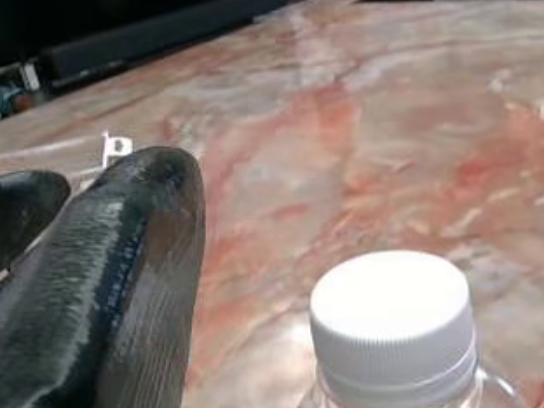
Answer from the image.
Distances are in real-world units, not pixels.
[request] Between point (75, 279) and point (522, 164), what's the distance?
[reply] 46.4 centimetres.
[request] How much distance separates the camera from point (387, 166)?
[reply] 52.9 centimetres.
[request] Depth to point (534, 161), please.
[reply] 48.5 centimetres.
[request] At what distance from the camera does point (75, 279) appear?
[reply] 6.5 centimetres.
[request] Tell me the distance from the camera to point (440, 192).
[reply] 47.1 centimetres.
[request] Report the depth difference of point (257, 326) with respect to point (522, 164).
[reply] -11.3 centimetres.
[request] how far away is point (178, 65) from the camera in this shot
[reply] 98.3 centimetres.
